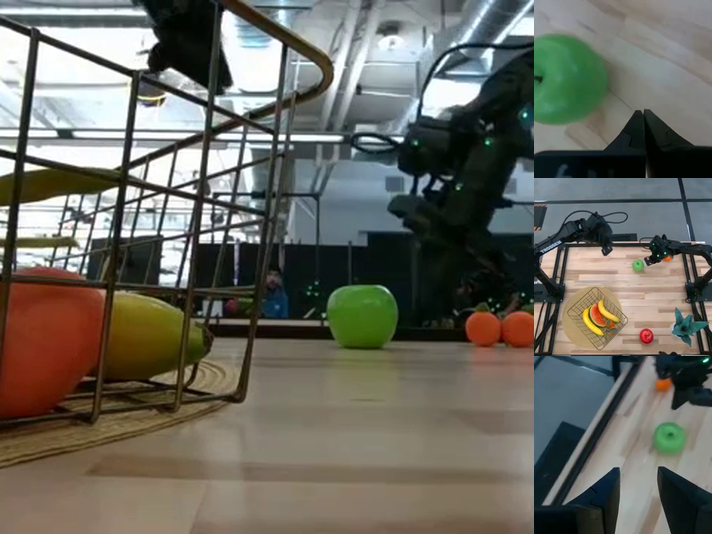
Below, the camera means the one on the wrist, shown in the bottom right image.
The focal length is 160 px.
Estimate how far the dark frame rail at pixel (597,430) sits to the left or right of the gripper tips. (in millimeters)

Roughly 85 millimeters to the left for the dark frame rail at pixel (597,430).

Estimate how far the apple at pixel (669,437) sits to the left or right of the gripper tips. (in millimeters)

Roughly 97 millimeters to the right for the apple at pixel (669,437).

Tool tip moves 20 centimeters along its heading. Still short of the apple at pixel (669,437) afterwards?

yes

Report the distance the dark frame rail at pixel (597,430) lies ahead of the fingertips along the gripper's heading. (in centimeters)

The dark frame rail at pixel (597,430) is 34.8 centimeters ahead.

